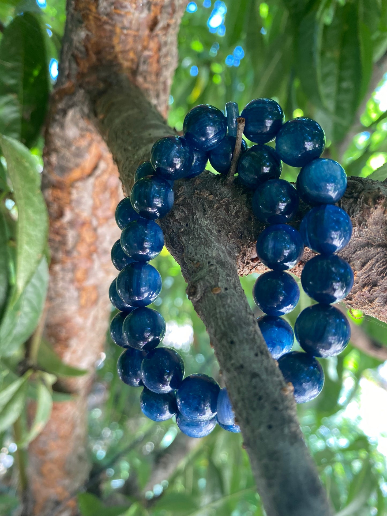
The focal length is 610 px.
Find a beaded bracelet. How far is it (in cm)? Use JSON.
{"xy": [271, 251], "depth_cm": 12.0}
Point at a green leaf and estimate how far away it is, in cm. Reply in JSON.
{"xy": [56, 362], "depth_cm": 21.9}
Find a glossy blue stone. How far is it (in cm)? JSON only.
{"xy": [322, 331], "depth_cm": 11.7}
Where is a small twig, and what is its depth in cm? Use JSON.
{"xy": [236, 150], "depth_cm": 12.2}
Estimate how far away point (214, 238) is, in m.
0.122
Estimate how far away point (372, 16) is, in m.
0.206
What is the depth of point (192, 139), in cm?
13.1
